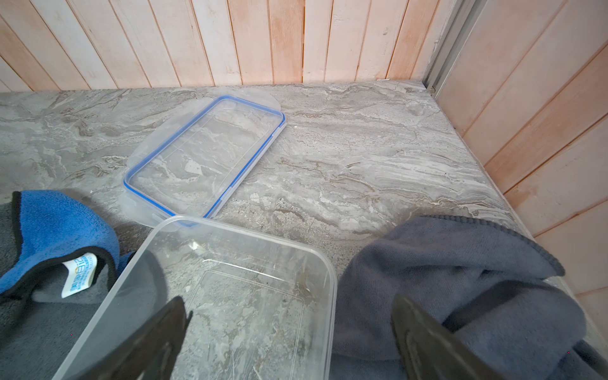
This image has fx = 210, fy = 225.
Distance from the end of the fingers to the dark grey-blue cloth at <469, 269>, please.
15.3cm

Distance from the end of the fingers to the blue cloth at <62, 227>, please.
31.9cm

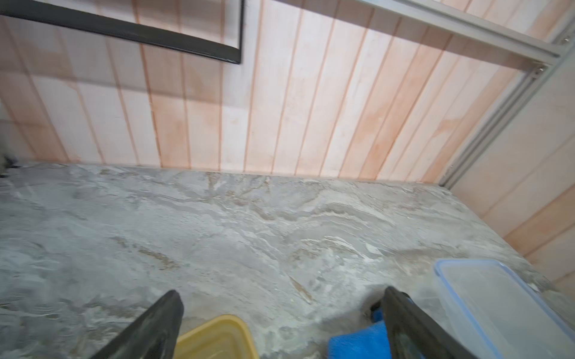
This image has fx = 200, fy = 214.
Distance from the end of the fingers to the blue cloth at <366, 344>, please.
21.7cm

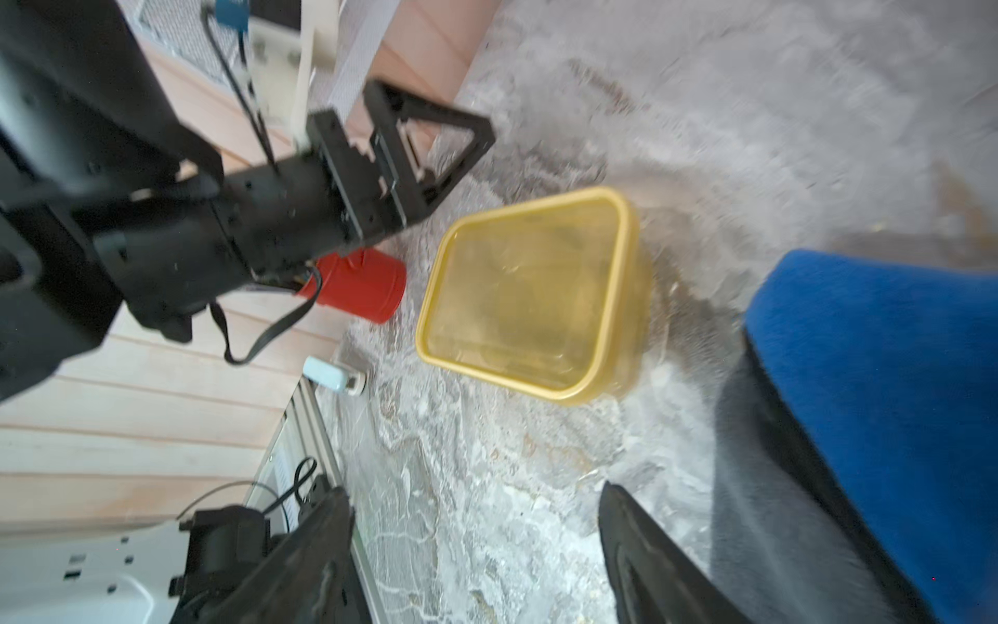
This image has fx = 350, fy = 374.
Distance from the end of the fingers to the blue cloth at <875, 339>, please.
16.1cm

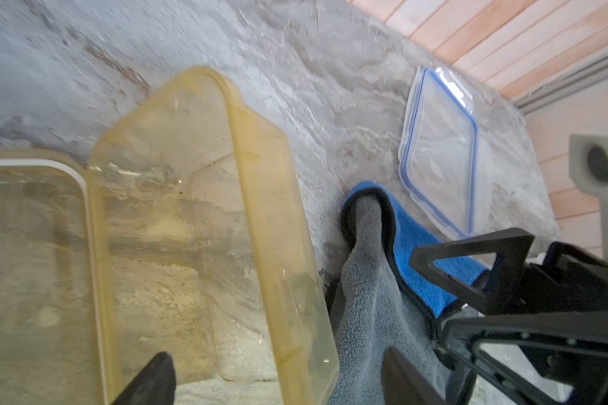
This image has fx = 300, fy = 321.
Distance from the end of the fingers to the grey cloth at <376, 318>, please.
17.3cm

